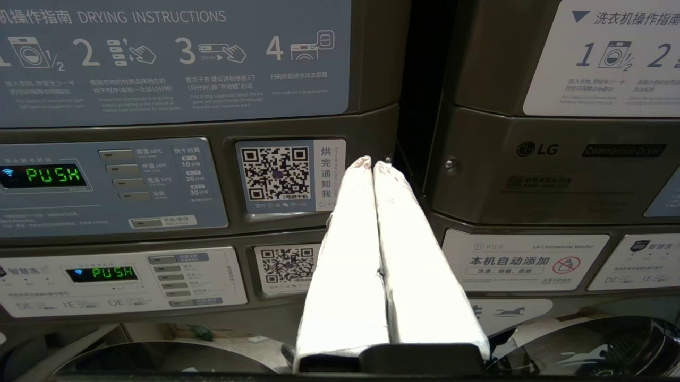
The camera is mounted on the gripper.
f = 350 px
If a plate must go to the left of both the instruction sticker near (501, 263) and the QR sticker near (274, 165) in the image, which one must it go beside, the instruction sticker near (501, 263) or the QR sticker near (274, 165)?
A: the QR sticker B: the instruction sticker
A
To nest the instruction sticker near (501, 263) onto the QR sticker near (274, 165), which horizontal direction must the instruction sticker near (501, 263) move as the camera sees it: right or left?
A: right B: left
B
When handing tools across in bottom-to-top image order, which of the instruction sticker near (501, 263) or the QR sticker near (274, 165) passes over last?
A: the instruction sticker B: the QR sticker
B
